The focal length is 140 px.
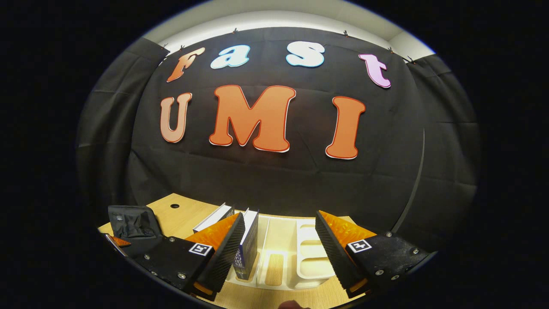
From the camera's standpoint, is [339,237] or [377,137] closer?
[339,237]

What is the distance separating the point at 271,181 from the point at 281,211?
19.6cm

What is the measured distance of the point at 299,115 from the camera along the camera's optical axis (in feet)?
1.686

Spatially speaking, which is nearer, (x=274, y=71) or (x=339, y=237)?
(x=339, y=237)

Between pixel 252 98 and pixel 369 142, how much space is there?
0.551 meters

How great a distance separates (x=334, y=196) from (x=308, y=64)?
70.1 centimetres

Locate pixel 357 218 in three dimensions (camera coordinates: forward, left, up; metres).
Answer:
(0.603, -0.459, -0.381)

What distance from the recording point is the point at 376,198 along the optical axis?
0.561m

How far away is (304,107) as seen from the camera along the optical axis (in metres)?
0.504

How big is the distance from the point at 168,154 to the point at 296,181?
2.510 feet

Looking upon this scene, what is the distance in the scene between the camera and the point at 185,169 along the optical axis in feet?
2.177

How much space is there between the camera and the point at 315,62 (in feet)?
1.500

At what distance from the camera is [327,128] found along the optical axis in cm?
51.1

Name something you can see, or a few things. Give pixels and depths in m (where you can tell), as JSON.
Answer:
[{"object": "schoolbag", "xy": [133, 222]}, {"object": "bookshelf", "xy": [296, 253], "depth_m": 0.238}]

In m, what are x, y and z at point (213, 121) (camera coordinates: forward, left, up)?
(0.579, 0.290, 0.196)

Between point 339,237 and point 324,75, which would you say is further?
point 324,75

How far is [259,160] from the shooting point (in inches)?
23.08

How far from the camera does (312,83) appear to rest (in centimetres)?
48.0
